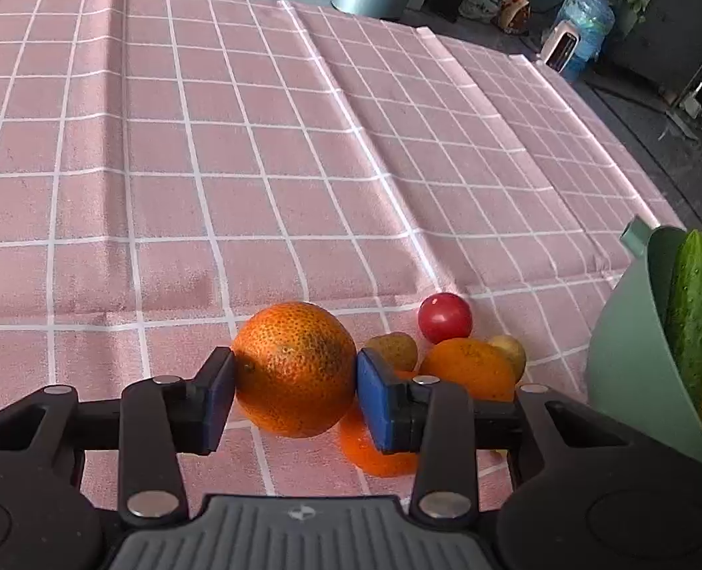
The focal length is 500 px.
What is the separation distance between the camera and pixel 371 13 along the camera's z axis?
4.758 ft

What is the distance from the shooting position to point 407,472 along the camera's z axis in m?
0.188

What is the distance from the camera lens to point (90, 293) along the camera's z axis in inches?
7.46

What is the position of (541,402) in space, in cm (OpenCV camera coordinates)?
(3.9, 2.4, 9.5)

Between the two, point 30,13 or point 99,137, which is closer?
point 99,137

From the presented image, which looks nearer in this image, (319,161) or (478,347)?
(478,347)

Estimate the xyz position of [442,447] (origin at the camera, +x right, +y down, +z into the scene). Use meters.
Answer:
(0.016, 0.027, 0.079)

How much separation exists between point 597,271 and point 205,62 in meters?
0.335

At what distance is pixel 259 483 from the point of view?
0.178 metres

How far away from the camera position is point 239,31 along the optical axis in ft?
1.198

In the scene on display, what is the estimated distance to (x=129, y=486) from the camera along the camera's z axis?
0.209 feet

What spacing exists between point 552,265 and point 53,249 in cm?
30.8

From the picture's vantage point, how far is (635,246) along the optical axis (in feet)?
0.787

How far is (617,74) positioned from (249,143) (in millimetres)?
3175

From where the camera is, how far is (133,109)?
0.266 meters

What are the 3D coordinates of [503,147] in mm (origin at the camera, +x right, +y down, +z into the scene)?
(137, -119, 413)

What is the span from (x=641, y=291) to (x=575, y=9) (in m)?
2.396

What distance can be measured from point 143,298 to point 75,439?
0.126 metres

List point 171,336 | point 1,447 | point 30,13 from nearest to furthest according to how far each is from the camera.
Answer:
point 1,447 → point 171,336 → point 30,13

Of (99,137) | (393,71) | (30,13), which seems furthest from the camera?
(393,71)

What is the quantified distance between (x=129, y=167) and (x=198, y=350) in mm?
112

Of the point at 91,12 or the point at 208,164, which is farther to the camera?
the point at 91,12

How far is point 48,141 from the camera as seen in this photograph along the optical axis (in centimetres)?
22.7
